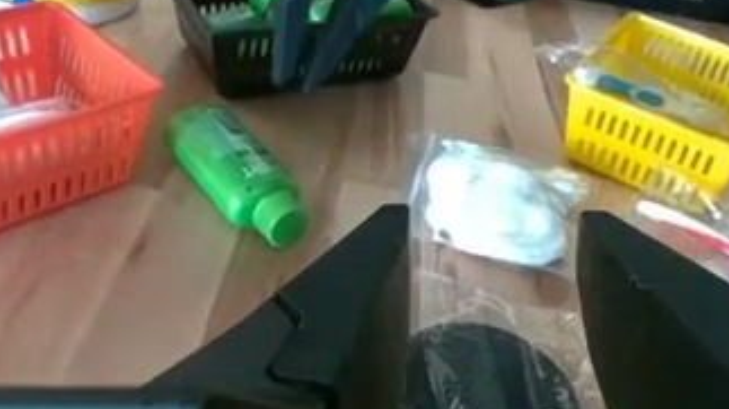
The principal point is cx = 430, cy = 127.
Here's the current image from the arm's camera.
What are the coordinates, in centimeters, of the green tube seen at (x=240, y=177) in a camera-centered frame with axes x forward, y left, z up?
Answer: (34.5, 8.9, -2.4)
